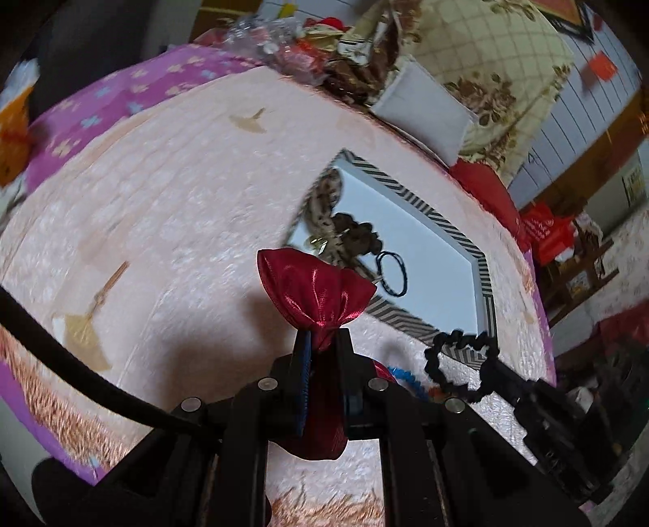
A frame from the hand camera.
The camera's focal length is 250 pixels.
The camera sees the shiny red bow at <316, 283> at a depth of 12.1 cm.
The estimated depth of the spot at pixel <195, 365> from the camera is 16.1 cm.
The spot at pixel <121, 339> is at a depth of 13.9 cm.
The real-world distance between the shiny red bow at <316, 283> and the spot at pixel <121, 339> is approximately 16.1 cm.
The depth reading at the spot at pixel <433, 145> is 79.8 cm.
